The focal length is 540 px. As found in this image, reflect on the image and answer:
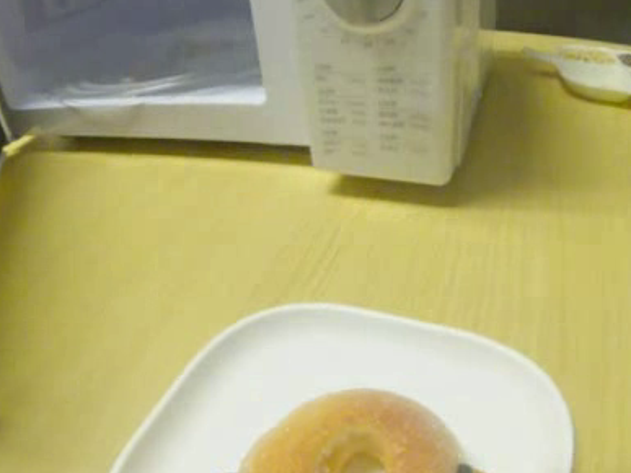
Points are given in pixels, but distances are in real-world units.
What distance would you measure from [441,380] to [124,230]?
21.7 centimetres

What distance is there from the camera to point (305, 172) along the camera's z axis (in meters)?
0.34

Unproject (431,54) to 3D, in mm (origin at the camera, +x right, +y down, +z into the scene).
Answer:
(53, -98, 230)

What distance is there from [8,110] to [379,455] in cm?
44.4

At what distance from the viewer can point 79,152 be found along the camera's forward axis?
16.41 inches

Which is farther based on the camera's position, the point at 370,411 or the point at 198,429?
the point at 198,429

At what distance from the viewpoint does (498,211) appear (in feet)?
0.94

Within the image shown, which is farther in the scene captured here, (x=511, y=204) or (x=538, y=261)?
(x=511, y=204)

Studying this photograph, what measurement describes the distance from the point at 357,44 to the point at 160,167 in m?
0.20

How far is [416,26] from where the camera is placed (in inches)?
8.76

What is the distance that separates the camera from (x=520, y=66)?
1.569 feet

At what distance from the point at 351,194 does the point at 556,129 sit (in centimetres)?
18.0

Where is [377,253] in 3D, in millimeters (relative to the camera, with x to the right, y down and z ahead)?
(32, 10, 267)

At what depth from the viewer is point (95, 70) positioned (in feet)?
1.21

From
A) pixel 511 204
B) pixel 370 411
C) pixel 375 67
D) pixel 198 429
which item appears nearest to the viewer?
pixel 370 411

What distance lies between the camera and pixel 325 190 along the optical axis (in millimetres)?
322

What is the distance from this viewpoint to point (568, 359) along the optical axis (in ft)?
0.64

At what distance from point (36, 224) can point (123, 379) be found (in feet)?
0.59

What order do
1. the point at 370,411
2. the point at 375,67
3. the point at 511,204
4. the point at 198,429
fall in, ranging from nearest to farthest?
the point at 370,411 < the point at 198,429 < the point at 375,67 < the point at 511,204

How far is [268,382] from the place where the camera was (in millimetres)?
200

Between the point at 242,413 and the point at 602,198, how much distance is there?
0.813 feet

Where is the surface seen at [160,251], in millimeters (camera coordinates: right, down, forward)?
(-88, 9, 289)

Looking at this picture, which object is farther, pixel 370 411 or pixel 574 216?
pixel 574 216
